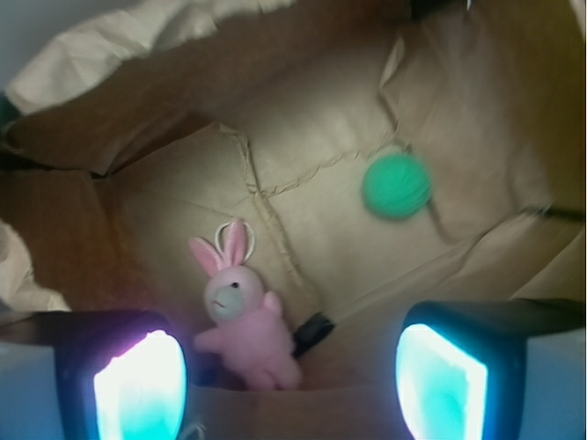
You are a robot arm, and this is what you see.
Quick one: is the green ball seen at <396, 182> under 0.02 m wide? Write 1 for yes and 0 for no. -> 0
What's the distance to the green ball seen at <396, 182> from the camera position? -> Roughly 0.178 m from the viewpoint.
